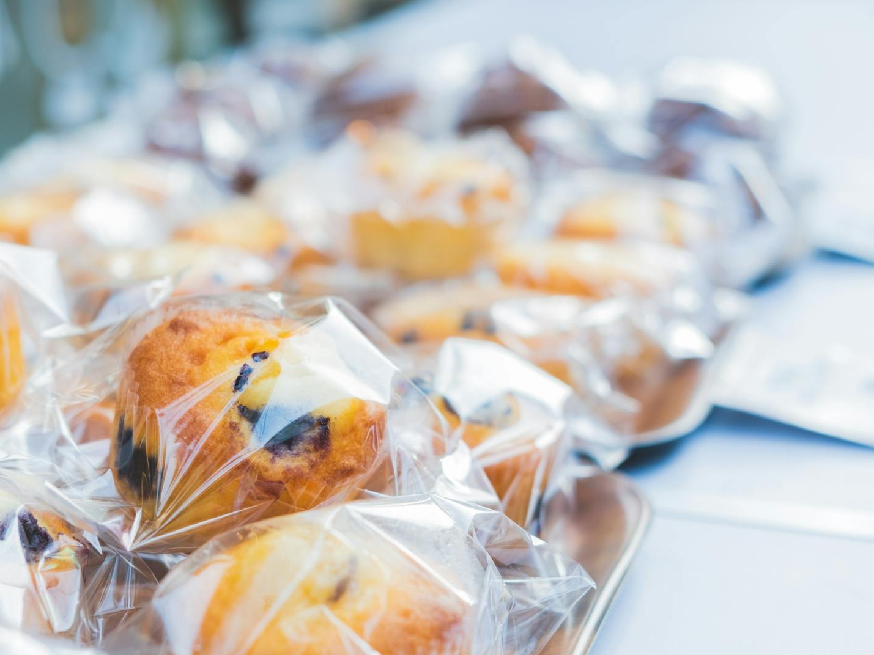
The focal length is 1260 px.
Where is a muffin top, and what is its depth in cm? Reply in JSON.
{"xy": [307, 603], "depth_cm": 28.6}
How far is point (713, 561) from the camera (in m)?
0.400
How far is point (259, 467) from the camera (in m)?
0.318
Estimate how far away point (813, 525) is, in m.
0.422
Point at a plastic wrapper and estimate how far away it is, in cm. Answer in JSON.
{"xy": [228, 421], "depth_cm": 32.0}
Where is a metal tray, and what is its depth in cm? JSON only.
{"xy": [568, 649], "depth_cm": 32.8}
